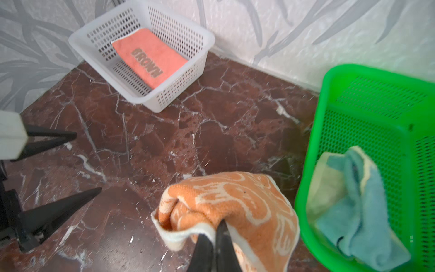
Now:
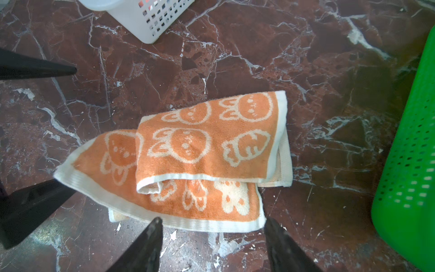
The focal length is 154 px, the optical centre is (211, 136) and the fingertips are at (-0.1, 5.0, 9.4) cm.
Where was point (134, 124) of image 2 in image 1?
[146, 165]
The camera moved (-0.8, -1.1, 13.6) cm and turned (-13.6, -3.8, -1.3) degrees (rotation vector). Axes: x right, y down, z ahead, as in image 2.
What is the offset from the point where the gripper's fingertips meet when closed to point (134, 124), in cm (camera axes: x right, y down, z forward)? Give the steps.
In image 1: (146, 165)
Lens distortion: small
With the camera's turn undone = (146, 165) rotated by (13.6, 3.8, 1.3) degrees = (158, 127)
Shift in x = 158 - 134 = 24 px
Pixels from centre = 158 - 211 = -53 px
Depth = (focal length · move right - pixels from centre · move ahead) / shift = (154 · (-0.8) - (-53) · 13.6) / 24 = (-123.2 - (-720.8)) / 24 = 597.6 / 24 = 24.9 cm
Right of the camera = (x - centre x) · depth / focal length = (134 - 211) · 24.9 / 154 = -12.4 cm
Down from the camera = (y - centre y) · depth / focal length = (124 - 136) · 24.9 / 154 = -1.9 cm
From the fingertips = (right, down, depth) - fingertips = (-12.4, -1.9, 24.9) - (-0.1, 5.0, 9.4) = (-12.3, -6.9, 15.5) cm
Between the fingers? no
